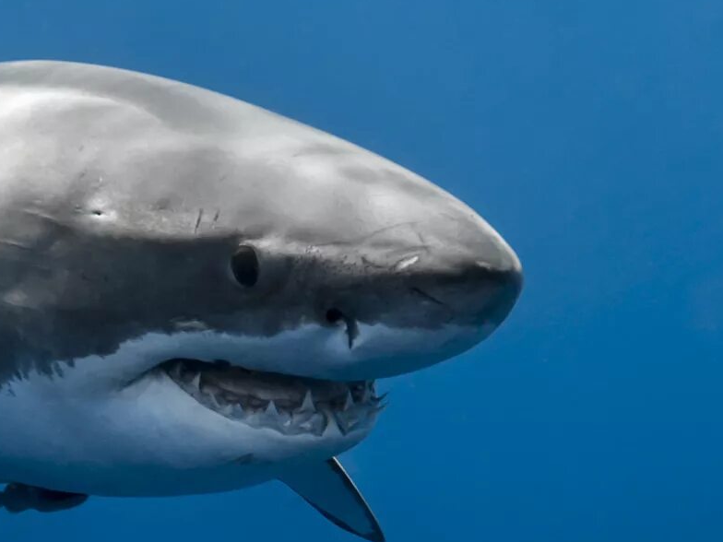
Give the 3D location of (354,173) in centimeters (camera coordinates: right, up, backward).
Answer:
(-1, 18, -196)

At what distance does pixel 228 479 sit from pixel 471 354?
1146 cm

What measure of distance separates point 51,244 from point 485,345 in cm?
1320

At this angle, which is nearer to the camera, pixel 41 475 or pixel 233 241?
pixel 233 241

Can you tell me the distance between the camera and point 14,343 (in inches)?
83.1

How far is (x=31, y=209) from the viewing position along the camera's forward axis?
2.11 meters

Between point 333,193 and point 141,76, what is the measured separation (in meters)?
0.93

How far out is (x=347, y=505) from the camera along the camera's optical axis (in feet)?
13.1

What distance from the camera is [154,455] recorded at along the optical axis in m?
2.11

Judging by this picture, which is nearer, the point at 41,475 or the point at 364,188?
the point at 364,188

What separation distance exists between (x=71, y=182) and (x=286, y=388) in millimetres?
620

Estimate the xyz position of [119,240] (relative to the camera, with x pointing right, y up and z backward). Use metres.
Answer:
(-0.46, 0.06, -1.96)

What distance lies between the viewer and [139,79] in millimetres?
2531

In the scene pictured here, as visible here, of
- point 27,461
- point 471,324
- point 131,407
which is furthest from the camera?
point 27,461

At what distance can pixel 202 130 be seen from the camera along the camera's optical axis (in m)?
2.18

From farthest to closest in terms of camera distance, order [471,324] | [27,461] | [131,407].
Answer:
1. [27,461]
2. [131,407]
3. [471,324]

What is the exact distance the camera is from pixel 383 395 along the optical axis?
223cm

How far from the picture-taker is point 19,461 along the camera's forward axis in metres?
2.47

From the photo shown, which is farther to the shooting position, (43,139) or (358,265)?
(43,139)

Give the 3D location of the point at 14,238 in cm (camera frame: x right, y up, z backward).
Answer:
(-72, 7, -211)

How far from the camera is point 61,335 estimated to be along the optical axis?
79.5 inches

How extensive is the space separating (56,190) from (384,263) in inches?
30.7

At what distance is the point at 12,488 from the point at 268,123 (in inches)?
59.3
